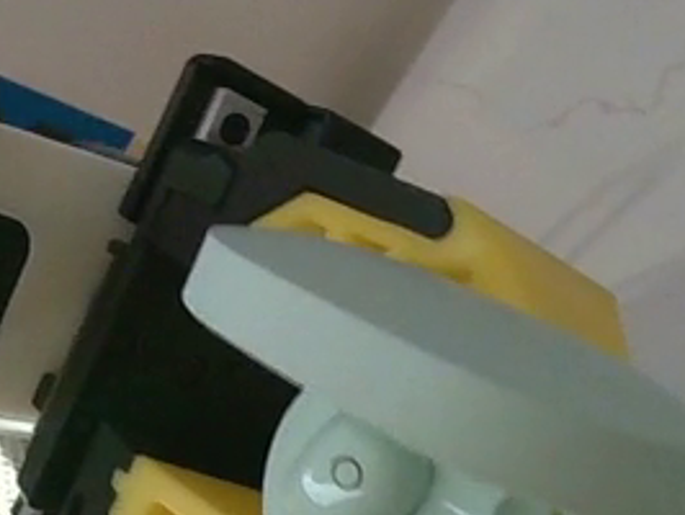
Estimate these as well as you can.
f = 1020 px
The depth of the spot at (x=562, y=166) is 0.578 metres.
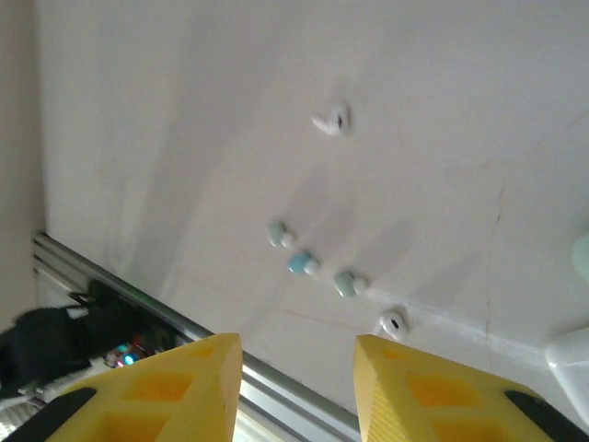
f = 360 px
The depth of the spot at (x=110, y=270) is 0.519 metres.
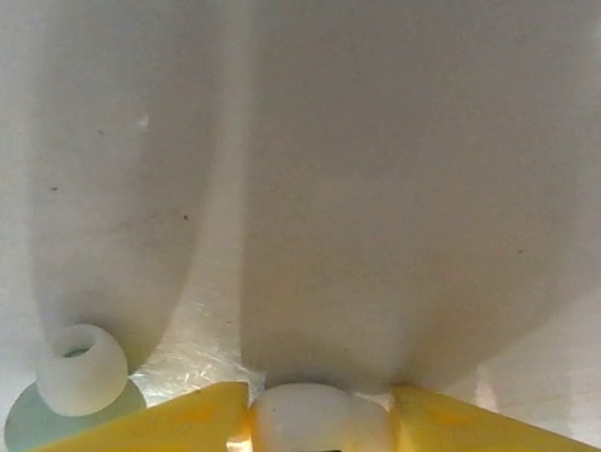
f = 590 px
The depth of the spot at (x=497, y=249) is 0.069 metres.
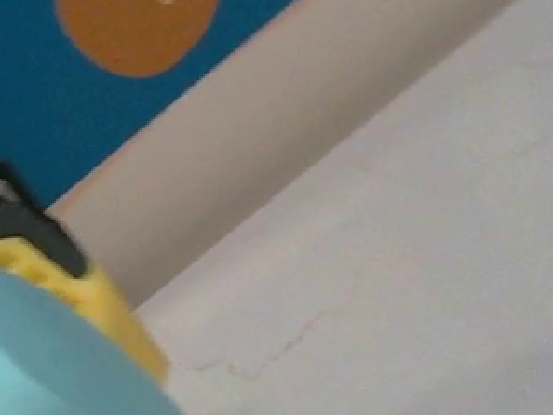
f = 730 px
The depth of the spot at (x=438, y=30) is 0.840 metres.
